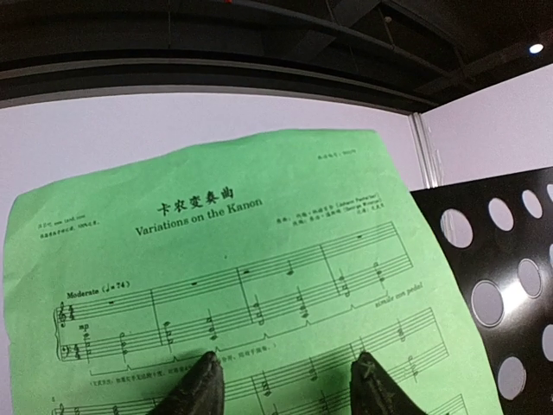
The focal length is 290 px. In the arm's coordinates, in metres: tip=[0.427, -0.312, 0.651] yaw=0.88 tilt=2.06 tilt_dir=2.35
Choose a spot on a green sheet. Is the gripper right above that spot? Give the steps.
Green sheet: at (281, 251)
Where the gripper would land: (286, 367)
Error right in the image ~ 0.005 m
Error up in the image ~ 0.017 m
Image right, in the arm's axes = (cos(yaw), sin(yaw)) = (cos(0.88), sin(0.88)) = (0.637, 0.771)
Image up, in the arm's axes = (-sin(yaw), cos(yaw)) = (-0.771, 0.637)
Move = error right * image right + error up * image up = 0.005 * (0.637, 0.771) + 0.017 * (-0.771, 0.637) = (-0.010, 0.015) m
Target = tip + move = (0.427, -0.312) + (-0.010, 0.015) = (0.417, -0.297) m
Distance to move = sqrt((-0.010)**2 + 0.015**2) = 0.018 m
Lined up (within 0.02 m)? 0.018 < 0.02, so yes
